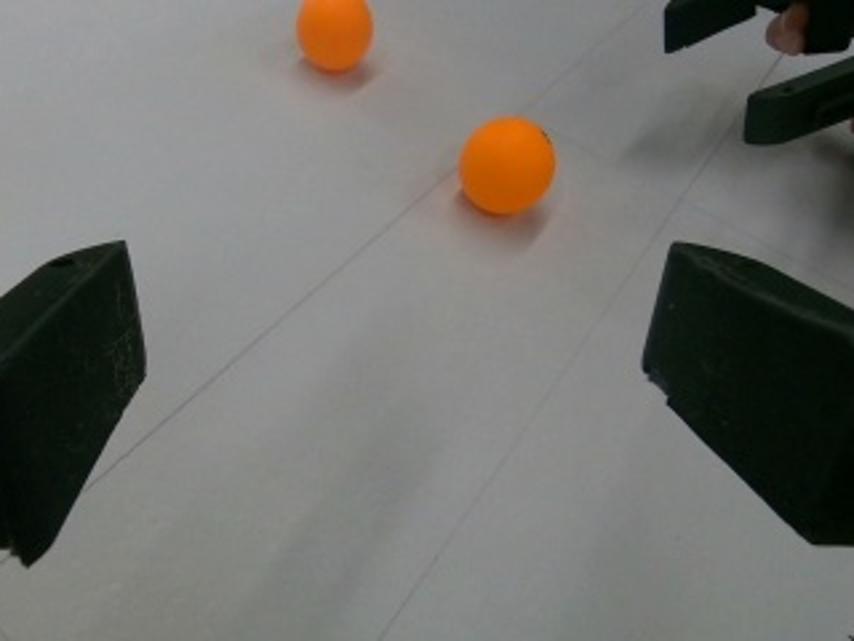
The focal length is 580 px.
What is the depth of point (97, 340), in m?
0.08
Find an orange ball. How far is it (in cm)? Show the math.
Location: (508, 158)
Edges: (463, 188), (551, 144)
Span in the image = √((551 − 463)² + (188 − 144)²) = 98 px
Physical span ≈ 3.9 cm
Depth = focal length × physical span ÷ span in the image = 580 × 3.9 ÷ 98 = 23.1 cm
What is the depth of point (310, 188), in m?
0.26
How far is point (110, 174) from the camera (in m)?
0.25
